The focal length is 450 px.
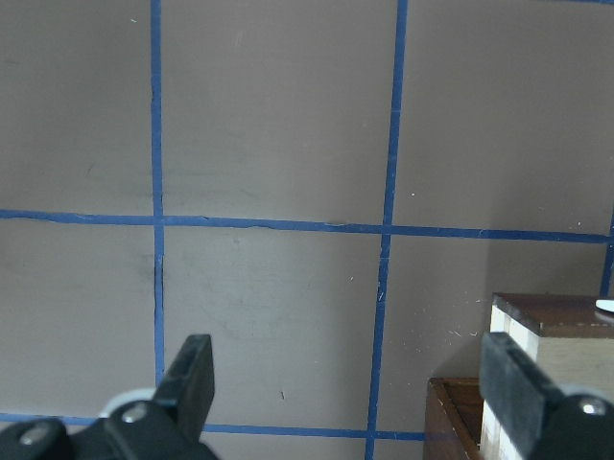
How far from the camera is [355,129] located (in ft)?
1.50

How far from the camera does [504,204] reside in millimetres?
468

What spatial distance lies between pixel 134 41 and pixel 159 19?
33mm

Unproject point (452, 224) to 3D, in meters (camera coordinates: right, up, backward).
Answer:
(0.145, 0.004, -0.472)

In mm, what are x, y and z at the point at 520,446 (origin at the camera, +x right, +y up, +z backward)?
(53, -56, -115)

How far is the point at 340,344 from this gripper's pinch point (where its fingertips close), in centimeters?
34.6

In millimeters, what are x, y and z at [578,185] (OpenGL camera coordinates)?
(274, 45, -465)

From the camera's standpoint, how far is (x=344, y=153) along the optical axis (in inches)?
18.09

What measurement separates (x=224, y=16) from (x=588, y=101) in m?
0.37

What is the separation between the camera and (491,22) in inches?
17.27

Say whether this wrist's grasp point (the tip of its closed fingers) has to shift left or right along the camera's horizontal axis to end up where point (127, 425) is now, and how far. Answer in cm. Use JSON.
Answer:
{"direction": "left", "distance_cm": 5.1}

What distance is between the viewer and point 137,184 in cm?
46.4

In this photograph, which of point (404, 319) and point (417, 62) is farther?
point (404, 319)

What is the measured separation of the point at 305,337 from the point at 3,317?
0.33m

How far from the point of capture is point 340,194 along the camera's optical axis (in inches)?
18.36

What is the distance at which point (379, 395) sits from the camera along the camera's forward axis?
503 mm

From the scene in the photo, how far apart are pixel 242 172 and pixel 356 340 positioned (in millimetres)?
220

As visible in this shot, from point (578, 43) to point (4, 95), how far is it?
57.5 cm

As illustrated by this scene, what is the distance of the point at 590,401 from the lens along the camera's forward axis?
101 mm

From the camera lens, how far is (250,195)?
46.6cm

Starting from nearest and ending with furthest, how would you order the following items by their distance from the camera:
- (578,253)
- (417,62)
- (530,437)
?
1. (530,437)
2. (417,62)
3. (578,253)

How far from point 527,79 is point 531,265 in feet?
0.63

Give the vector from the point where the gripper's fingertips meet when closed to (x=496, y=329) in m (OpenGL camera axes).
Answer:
(0.154, -0.053, -0.248)

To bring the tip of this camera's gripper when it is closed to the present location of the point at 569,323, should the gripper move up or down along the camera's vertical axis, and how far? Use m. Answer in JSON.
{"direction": "down", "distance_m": 0.037}

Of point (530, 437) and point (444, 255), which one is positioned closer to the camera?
point (530, 437)

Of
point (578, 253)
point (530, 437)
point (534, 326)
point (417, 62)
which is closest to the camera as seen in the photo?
point (530, 437)

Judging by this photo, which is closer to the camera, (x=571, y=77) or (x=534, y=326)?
(x=534, y=326)
